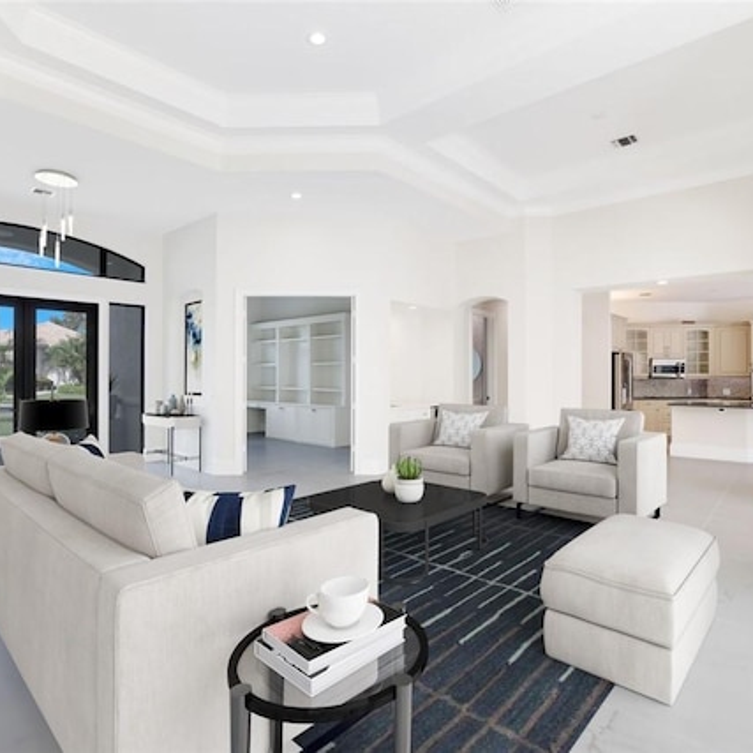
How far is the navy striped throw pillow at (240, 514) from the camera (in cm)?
176.3
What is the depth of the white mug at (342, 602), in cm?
136.0
